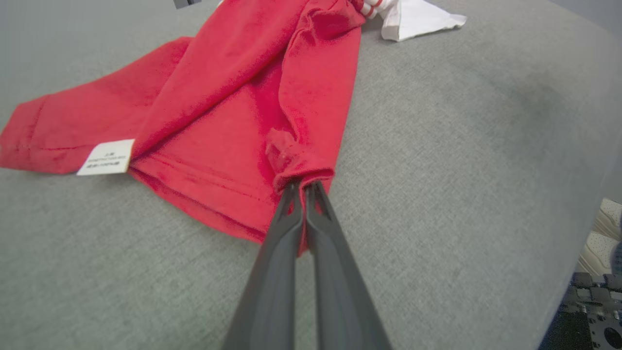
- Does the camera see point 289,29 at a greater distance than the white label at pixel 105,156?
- yes
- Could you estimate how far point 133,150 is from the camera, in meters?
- Approximately 0.144 m.
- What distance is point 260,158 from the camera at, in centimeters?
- Roughly 15.4 cm.
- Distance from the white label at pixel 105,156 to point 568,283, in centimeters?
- The distance is about 29.3 cm.
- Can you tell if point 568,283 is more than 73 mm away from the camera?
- yes
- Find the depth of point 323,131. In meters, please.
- Somewhere near 0.154 m.
